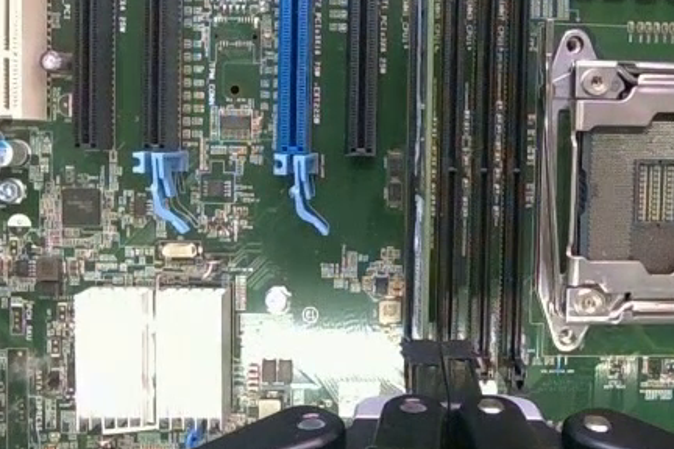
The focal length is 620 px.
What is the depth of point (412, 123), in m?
0.19
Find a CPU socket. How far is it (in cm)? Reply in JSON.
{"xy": [659, 222], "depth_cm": 19.7}
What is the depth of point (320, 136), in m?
0.19
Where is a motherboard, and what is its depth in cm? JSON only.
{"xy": [528, 74], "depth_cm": 19.5}
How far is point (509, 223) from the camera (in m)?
0.20
